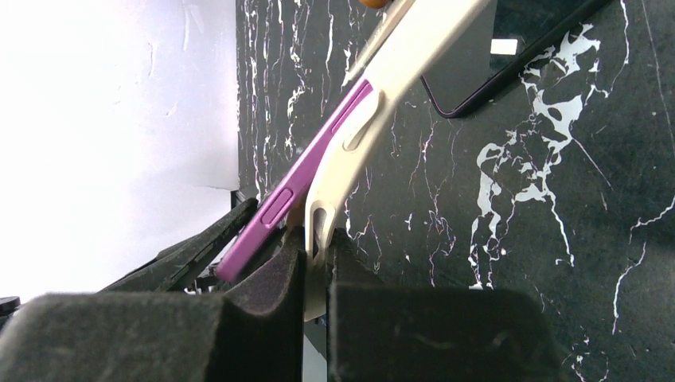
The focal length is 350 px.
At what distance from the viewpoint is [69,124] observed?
0.581 metres

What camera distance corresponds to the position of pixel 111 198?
0.647 metres

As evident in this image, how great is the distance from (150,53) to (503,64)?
61.8 centimetres

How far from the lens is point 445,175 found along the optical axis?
27.1cm

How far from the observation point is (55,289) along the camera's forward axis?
2.095ft

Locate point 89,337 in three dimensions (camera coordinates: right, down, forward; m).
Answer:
(-0.022, 0.013, 0.031)

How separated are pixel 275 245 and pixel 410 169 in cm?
18.4

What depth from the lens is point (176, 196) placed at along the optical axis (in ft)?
2.322

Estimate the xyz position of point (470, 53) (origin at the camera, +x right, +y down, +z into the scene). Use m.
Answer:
(0.089, -0.095, 0.230)

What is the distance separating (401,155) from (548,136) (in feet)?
0.416

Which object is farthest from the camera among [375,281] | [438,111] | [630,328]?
[438,111]

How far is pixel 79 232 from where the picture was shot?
2.083ft

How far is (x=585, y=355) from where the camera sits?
0.650 ft

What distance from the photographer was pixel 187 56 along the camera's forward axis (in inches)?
25.35

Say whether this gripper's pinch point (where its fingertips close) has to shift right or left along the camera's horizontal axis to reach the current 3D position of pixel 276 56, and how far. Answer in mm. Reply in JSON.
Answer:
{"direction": "left", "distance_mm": 83}

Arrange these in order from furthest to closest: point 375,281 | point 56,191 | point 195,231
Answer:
point 195,231, point 56,191, point 375,281

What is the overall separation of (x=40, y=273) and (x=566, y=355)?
31.32 inches

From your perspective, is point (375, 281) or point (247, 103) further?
point (247, 103)

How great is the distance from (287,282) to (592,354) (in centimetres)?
20.5

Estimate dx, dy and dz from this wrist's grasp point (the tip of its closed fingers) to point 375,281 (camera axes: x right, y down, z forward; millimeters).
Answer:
(17, 4, -63)

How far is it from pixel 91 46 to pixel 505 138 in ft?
2.153

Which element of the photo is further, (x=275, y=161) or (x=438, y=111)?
(x=275, y=161)

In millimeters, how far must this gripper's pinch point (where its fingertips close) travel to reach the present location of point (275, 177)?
428

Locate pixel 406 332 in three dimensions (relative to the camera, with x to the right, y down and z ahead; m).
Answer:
(0.006, 0.013, 0.031)

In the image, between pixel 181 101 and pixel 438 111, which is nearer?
pixel 438 111

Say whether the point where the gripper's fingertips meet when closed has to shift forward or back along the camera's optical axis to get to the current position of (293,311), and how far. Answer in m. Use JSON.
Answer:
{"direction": "back", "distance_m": 0.078}

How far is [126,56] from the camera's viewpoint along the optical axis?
595 mm
